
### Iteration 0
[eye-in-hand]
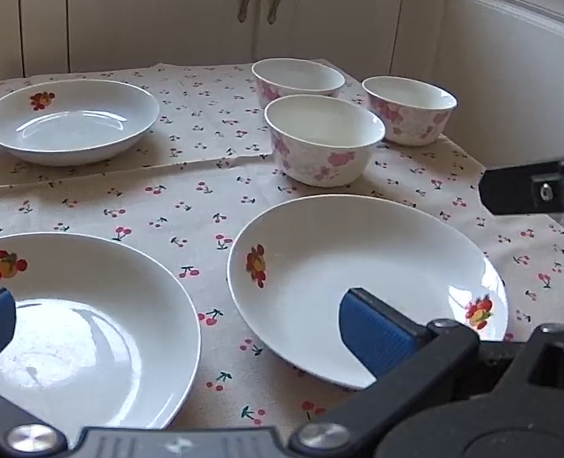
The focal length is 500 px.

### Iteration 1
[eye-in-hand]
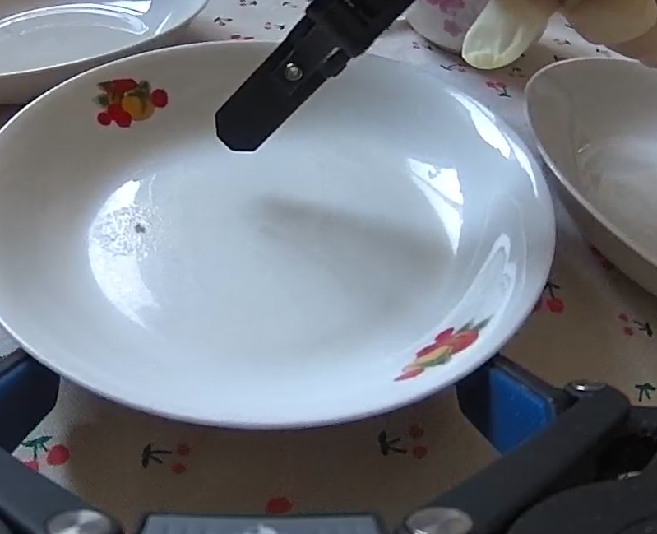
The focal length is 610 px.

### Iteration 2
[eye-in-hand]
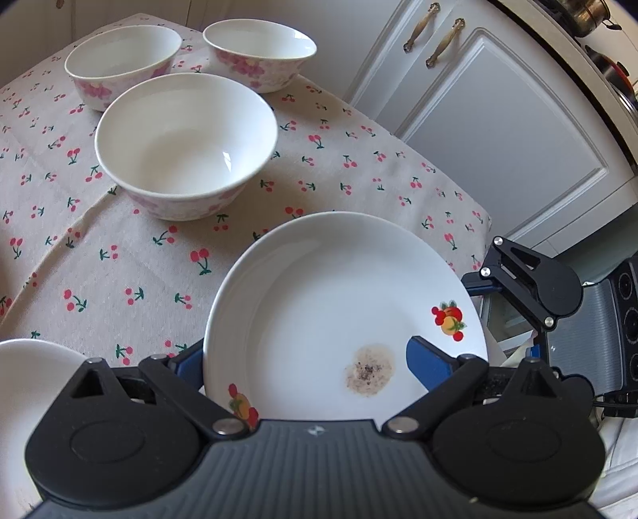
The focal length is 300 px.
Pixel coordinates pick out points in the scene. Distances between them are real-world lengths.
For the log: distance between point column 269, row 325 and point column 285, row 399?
1.5 inches
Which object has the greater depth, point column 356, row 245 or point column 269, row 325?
point column 356, row 245
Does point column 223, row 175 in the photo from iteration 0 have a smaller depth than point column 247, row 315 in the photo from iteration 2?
no
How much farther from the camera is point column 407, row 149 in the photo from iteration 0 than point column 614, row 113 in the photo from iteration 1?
10.7 inches
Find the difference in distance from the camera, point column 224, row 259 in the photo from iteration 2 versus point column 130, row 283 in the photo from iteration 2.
1.1 inches
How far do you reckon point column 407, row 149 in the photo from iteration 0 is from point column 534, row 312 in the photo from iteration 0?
10.1 inches
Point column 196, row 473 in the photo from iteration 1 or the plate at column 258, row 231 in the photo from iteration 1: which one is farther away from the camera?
the plate at column 258, row 231 in the photo from iteration 1
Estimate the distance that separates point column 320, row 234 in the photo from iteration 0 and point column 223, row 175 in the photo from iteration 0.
4.9 inches
